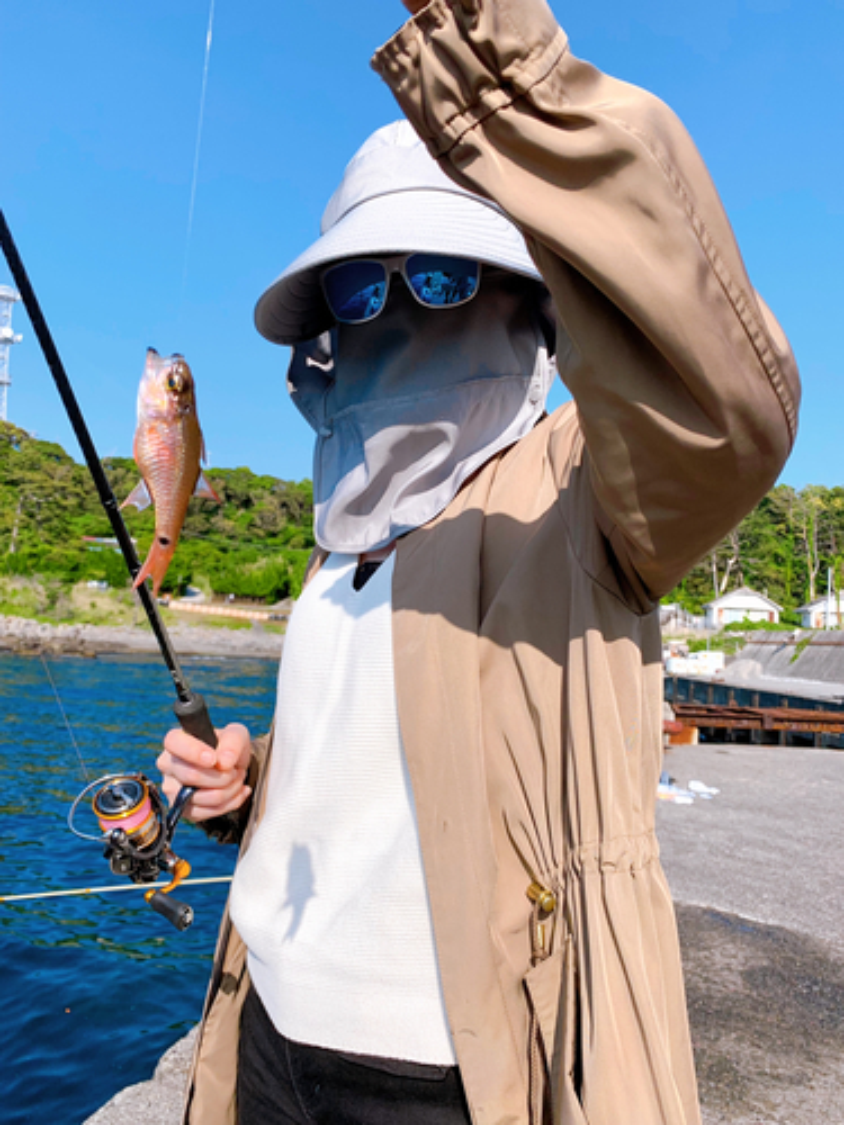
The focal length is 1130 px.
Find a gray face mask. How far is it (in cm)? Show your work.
Pixel: (417, 406)
Edge pixels: (316, 507), (536, 286)
Size in the image = sqrt((536 - 316)**2 + (507 - 286)**2) = 312 px
Actual size ~ 26.5 cm
Depth = focal length * actual size / size in the image = 1130 * 26.5 / 312 = 96.0 cm
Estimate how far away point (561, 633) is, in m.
0.778
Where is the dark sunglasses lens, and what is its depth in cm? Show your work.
Pixel: (442, 280)
Edge pixels: (406, 273), (476, 284)
Size in the image = sqrt((476 - 406)**2 + (284 - 273)**2) = 71 px
Actual size ~ 5.9 cm
Depth = focal length * actual size / size in the image = 1130 * 5.9 / 71 = 93.9 cm
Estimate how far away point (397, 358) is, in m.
0.982
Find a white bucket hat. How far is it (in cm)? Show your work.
Pixel: (388, 226)
Edge pixels: (255, 309), (469, 192)
Size in the image = sqrt((469 - 255)**2 + (309 - 192)**2) = 244 px
Actual size ~ 21.0 cm
Depth = focal length * actual size / size in the image = 1130 * 21.0 / 244 = 97.3 cm
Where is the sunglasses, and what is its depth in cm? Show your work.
Pixel: (417, 273)
Edge pixels: (325, 291), (480, 275)
Size in the image = sqrt((480 - 325)**2 + (291 - 275)**2) = 156 px
Actual size ~ 13.8 cm
Depth = focal length * actual size / size in the image = 1130 * 13.8 / 156 = 100.0 cm
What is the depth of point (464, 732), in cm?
78.2
